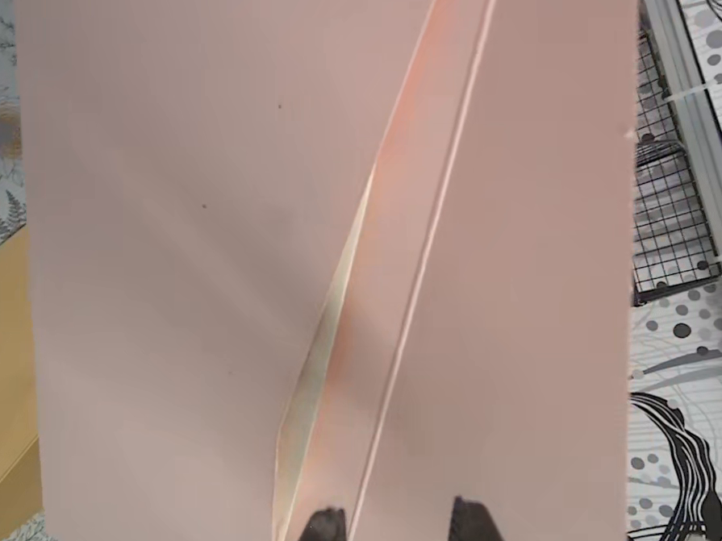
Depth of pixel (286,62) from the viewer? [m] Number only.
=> 0.097
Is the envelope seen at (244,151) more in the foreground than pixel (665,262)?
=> Yes.
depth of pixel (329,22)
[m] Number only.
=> 0.091
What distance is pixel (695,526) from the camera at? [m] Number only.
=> 0.552
